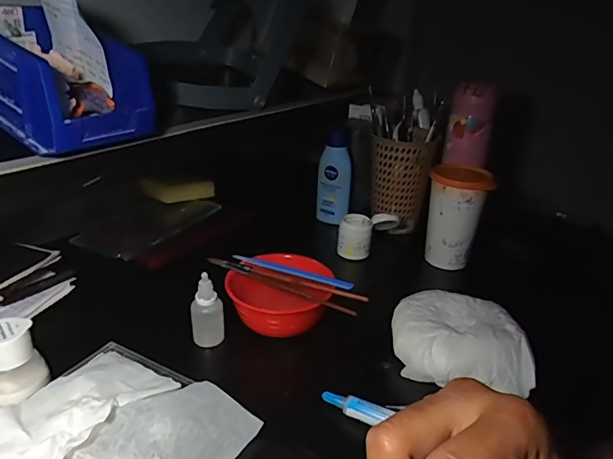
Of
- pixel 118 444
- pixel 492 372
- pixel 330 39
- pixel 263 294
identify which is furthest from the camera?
pixel 330 39

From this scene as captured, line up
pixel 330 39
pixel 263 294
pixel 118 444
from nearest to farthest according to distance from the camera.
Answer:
pixel 118 444 → pixel 263 294 → pixel 330 39

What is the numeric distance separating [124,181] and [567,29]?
602 mm

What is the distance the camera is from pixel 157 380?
40.0 centimetres

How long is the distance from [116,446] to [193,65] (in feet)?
1.791

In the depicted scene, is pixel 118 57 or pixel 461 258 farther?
pixel 461 258

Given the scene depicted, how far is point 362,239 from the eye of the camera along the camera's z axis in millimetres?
610

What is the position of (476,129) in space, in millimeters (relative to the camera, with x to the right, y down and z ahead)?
(227, -134, 629)

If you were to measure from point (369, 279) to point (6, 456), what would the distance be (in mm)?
430

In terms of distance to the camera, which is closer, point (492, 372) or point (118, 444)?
point (118, 444)

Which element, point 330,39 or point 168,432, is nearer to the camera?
point 168,432

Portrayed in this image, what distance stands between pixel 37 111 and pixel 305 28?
0.459m

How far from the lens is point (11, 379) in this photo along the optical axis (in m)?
0.390

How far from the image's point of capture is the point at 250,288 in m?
0.478

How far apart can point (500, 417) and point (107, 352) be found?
0.356 metres

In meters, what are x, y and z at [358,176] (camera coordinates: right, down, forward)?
(0.081, -0.082, 0.728)

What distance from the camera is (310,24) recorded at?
72.8 cm

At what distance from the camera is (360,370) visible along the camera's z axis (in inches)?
17.62

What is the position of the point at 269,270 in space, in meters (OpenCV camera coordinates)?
(-0.038, 0.043, 0.493)

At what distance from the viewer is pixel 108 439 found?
1.126 ft

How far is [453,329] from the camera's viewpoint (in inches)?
17.56

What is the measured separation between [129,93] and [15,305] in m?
0.246

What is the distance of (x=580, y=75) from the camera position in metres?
0.606
